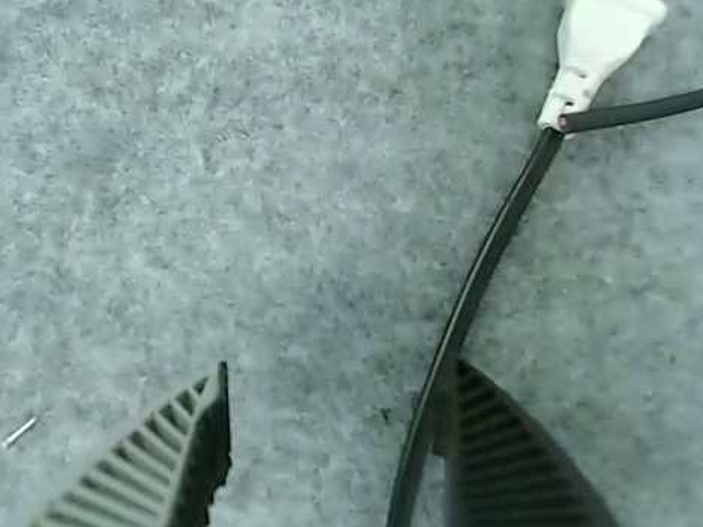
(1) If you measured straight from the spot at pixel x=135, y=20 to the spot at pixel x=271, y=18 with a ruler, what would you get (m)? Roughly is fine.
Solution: Close to 0.03 m.
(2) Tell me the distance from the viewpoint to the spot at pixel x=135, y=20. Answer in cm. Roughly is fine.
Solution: 17 cm or so.
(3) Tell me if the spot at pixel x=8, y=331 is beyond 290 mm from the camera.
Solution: No.
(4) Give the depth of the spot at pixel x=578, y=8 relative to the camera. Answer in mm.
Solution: Maybe 172 mm.
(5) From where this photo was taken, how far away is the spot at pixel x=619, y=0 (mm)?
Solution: Around 172 mm.
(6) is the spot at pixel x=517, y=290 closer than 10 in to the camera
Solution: Yes.
